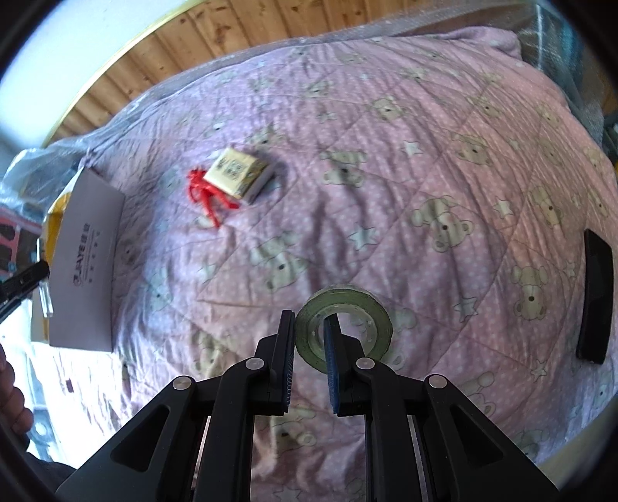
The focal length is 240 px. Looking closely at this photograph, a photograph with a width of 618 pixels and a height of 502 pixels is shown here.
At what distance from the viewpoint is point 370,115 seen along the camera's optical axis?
10.78 inches

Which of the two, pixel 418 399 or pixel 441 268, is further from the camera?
pixel 441 268

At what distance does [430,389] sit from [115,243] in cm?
47.6

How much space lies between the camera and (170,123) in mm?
410

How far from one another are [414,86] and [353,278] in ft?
1.05

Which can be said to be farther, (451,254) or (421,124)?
(421,124)

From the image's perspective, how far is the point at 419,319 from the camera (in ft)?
0.62

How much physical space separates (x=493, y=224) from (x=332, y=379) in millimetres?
234

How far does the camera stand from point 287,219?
0.25m

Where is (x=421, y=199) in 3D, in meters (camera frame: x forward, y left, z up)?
(0.222, -0.120, 0.059)

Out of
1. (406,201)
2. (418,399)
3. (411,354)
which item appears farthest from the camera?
(406,201)

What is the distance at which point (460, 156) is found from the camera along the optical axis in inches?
8.83

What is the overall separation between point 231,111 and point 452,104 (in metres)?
0.37

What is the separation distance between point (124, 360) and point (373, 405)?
362 mm

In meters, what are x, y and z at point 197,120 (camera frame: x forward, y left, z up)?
(0.373, 0.209, 0.262)

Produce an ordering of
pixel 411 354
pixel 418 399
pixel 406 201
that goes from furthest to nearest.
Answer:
1. pixel 406 201
2. pixel 411 354
3. pixel 418 399

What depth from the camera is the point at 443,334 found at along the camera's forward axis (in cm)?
17.9

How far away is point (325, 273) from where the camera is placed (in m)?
0.22

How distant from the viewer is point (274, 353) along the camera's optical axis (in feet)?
0.29

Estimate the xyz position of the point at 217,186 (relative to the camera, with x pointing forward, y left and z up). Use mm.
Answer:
(268, 108, 85)

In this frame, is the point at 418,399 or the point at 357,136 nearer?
the point at 418,399

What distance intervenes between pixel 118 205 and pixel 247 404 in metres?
0.47

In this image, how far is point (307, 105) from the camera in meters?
0.31
